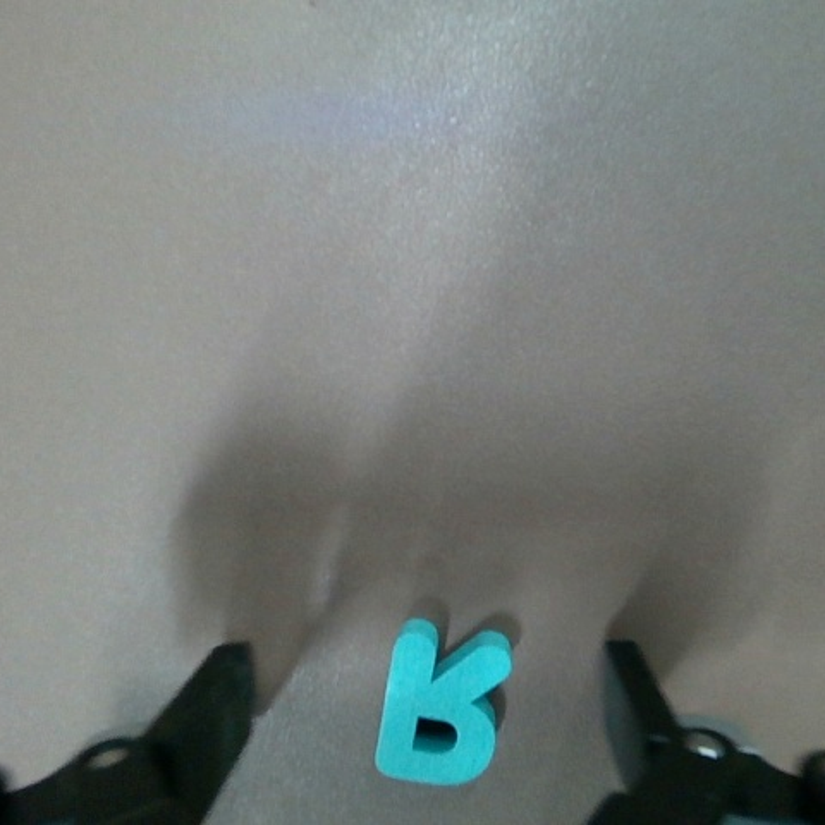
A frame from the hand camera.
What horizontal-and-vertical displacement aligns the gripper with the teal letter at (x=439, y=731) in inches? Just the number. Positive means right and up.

(0.1, -0.4)

